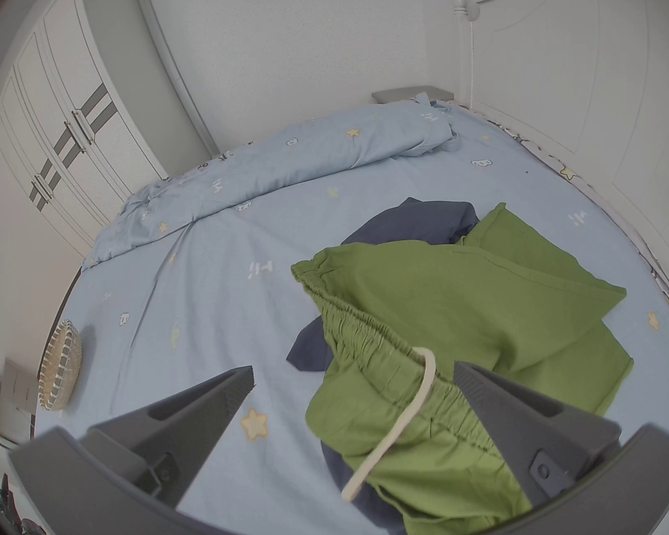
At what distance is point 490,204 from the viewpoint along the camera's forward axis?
32.9cm

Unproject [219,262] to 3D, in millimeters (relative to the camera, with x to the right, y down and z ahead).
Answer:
(-235, -10, 408)

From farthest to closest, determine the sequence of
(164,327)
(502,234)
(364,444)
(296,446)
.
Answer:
1. (164,327)
2. (502,234)
3. (296,446)
4. (364,444)

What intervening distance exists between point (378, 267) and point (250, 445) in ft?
0.833

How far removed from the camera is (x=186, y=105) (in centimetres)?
102.9

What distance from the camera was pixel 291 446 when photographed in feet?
0.633

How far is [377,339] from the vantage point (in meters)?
0.151

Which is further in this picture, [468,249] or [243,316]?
[243,316]

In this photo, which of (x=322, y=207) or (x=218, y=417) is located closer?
(x=218, y=417)

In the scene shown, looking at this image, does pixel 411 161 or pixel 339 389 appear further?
pixel 411 161

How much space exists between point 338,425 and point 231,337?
0.747ft

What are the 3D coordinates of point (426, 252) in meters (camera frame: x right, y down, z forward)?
(0.093, -0.015, 0.205)

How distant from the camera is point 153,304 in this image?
0.389 meters

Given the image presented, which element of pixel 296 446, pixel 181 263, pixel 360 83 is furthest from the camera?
pixel 360 83

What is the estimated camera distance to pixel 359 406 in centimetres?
12.9

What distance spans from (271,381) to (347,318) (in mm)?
149

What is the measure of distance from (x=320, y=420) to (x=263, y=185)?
528 millimetres

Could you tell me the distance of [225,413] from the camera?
6.9 centimetres

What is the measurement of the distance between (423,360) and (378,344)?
3.4cm

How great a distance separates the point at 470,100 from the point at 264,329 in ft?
3.644

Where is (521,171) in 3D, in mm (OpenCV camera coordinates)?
(439, -226, 366)

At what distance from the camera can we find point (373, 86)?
1.092m

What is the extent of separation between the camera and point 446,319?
0.181 meters
